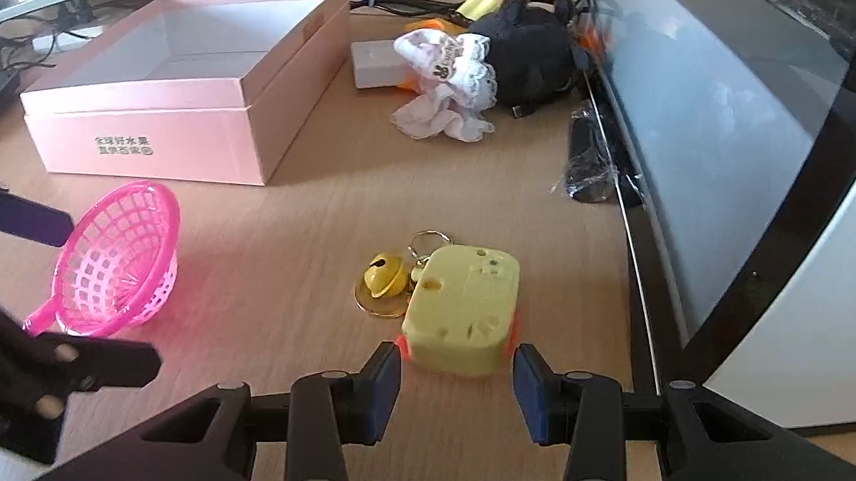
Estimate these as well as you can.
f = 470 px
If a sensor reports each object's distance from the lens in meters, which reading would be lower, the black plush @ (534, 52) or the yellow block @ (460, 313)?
the yellow block
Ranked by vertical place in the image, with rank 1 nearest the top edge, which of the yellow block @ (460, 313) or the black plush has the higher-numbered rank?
the yellow block
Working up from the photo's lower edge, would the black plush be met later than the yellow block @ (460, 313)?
yes
